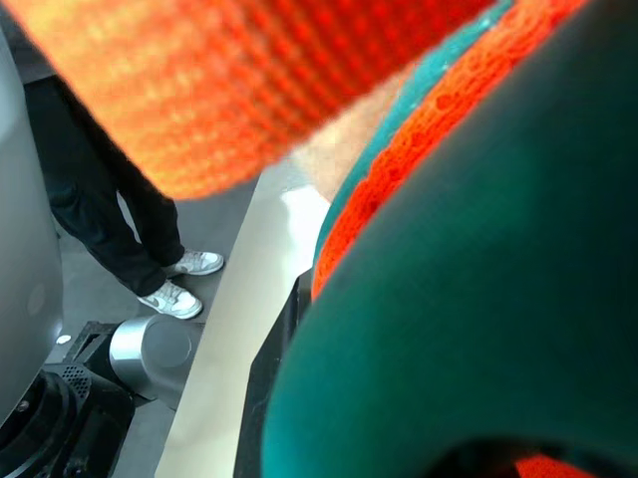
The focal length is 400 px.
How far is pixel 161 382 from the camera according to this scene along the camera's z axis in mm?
322

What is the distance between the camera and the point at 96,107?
0.05 metres

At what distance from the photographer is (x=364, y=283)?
6.0cm

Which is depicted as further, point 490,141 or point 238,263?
point 238,263

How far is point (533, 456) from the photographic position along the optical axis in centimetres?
6.5

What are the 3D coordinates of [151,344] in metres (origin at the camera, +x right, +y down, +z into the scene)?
(-0.136, 0.089, 0.328)

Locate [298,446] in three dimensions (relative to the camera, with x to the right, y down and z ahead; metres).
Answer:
(-0.003, 0.035, 0.065)

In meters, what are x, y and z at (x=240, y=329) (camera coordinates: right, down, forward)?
(-0.059, 0.073, 0.319)

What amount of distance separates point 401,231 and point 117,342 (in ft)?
1.12

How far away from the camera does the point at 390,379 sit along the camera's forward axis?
0.196 ft

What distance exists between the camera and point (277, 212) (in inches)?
15.41

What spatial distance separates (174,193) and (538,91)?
56 millimetres

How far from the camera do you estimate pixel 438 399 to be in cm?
6.0

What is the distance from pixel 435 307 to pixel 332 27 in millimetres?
39

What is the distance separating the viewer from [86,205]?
843mm

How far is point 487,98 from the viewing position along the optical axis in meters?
0.06

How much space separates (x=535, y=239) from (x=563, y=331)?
1.5cm

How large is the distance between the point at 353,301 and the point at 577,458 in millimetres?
47

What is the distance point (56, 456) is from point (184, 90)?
11.21 inches

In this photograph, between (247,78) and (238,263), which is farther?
(238,263)

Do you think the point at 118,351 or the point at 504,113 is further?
the point at 118,351
